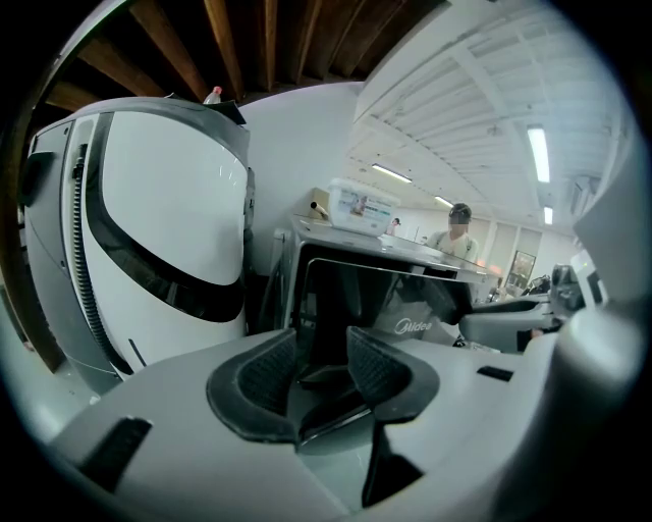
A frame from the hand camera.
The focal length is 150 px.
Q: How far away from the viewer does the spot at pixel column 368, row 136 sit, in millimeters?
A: ~2419 mm.
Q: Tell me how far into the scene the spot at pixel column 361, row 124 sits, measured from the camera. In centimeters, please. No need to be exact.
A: ~213 cm.
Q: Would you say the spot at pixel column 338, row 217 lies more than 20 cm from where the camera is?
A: Yes.
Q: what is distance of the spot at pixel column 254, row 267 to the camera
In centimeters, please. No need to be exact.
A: ~153 cm.
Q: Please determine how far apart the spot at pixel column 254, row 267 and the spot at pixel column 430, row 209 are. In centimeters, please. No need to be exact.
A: ~663 cm.
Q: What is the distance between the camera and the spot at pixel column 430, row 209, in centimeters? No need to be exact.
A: ~533 cm.
